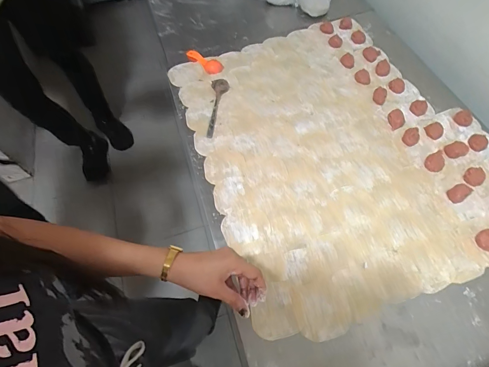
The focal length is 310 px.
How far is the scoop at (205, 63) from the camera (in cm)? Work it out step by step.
Edges: (185, 53), (222, 69)
Physical size across the view ≈ 10.4 cm
Size in pixels = sqrt((222 - 185)^2 + (69 - 53)^2) = 40 px
Distance = focal length * physical size / size in pixels = 310 * 10.4 / 40 = 80.6 cm
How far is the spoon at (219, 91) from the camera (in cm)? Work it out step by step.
Edges: (216, 79), (211, 138)
Physical size across the view ≈ 13.6 cm
Size in pixels = sqrt((216 - 211)^2 + (138 - 79)^2) = 59 px
Distance = focal length * physical size / size in pixels = 310 * 13.6 / 59 = 71.5 cm
